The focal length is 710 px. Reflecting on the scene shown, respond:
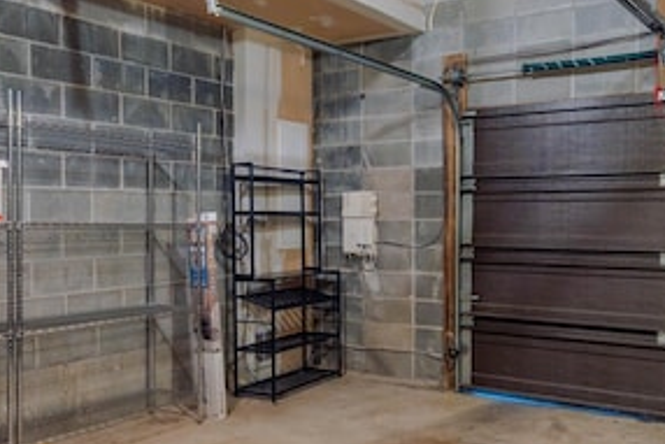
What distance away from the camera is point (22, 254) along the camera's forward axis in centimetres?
364

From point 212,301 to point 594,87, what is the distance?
271 centimetres

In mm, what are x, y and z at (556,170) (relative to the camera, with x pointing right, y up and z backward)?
(1445, 326, -4560)

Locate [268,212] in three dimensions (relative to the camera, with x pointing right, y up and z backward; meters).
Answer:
(-0.45, 0.06, -5.07)

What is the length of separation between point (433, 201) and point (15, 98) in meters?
2.76

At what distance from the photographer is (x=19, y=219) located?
337cm

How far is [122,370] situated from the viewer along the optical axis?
4348 mm

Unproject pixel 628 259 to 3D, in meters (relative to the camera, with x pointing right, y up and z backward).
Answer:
(1.82, -0.23, -4.33)

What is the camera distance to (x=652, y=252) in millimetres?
4256

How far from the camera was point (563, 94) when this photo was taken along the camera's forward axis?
4.56 metres

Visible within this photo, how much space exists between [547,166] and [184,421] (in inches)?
109

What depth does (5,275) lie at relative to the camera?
12.4ft

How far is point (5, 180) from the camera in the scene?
377 centimetres

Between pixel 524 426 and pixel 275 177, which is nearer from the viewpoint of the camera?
pixel 524 426

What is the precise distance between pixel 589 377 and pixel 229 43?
334 cm

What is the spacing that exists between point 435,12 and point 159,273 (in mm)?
2632

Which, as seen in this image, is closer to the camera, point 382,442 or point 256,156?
point 382,442

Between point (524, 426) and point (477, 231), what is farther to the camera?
point (477, 231)

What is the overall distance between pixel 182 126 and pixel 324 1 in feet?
4.06

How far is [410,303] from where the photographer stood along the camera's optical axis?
202 inches

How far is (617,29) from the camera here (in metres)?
4.36
